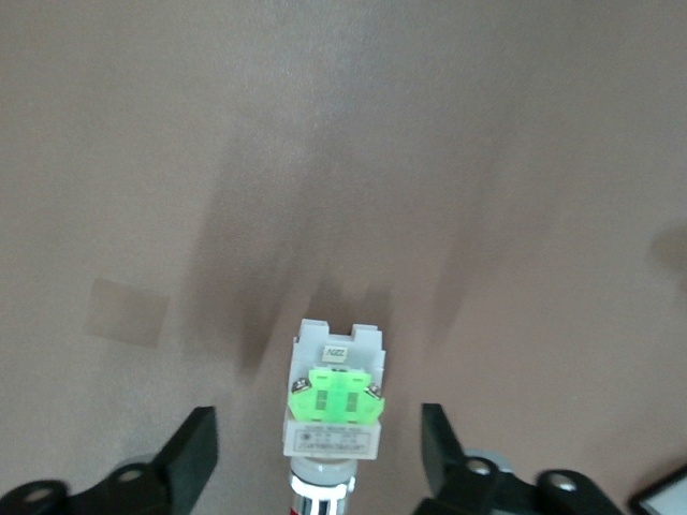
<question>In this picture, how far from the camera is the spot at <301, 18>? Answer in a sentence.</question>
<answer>The spot at <301, 18> has a depth from the camera of 0.170 m.</answer>
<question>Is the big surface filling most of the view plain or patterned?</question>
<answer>Plain, with faint shadows</answer>
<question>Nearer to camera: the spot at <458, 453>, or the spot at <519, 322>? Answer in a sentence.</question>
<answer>Of the spot at <458, 453> and the spot at <519, 322>, the camera is closer to the spot at <458, 453>.</answer>
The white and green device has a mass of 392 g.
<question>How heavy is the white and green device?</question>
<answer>392 g</answer>
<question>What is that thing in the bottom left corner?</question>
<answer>It is a black gripper finger with bolts in it.</answer>
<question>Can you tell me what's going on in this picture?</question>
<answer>A white device with a bright green part sits between two black gripper fingers against a plain beige-grey surface.</answer>
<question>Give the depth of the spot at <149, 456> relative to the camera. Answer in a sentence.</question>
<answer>From the viewpoint of this photo, the spot at <149, 456> is 0.176 m away.</answer>
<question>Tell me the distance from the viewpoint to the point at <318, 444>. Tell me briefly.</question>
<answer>The point at <318, 444> sits 0.159 m from the camera.</answer>
